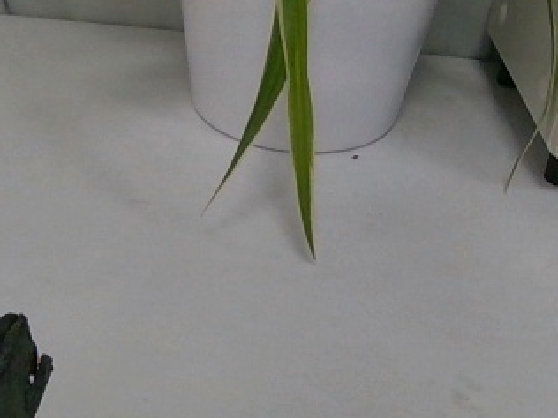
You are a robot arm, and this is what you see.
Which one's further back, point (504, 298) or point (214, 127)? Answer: Point (214, 127).
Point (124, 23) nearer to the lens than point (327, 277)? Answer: No.
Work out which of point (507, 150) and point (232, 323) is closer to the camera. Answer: Point (232, 323).
